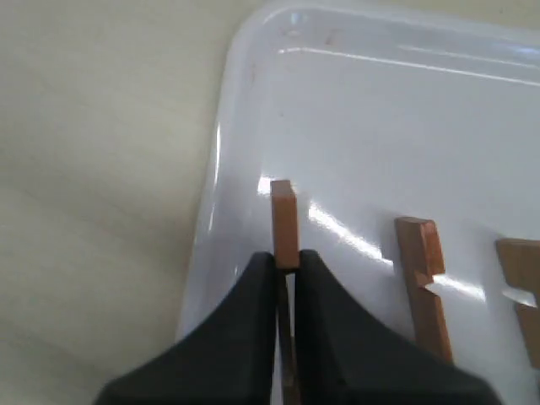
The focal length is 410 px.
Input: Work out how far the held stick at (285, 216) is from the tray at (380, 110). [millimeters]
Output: Looks like 83mm.
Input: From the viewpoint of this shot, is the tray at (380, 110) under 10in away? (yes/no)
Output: yes
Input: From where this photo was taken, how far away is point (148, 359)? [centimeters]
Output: I'd estimate 15.7cm.
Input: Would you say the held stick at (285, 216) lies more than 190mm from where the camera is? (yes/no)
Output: no
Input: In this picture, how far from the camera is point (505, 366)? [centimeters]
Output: It's about 16.2cm away.
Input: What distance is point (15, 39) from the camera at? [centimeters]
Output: Maybe 16.7cm.
